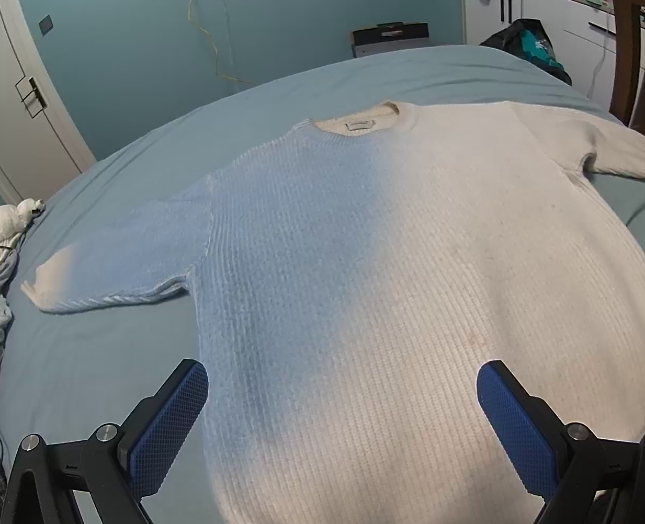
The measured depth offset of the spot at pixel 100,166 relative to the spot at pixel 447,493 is 57.8 centimetres.
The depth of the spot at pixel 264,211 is 42.5 centimetres.
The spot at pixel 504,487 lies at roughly 17.5 centimetres from the camera.
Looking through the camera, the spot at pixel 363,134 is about 50.3 centimetres away.
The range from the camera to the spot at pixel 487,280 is 28.8 centimetres.
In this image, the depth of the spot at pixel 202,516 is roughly 20.9 centimetres.
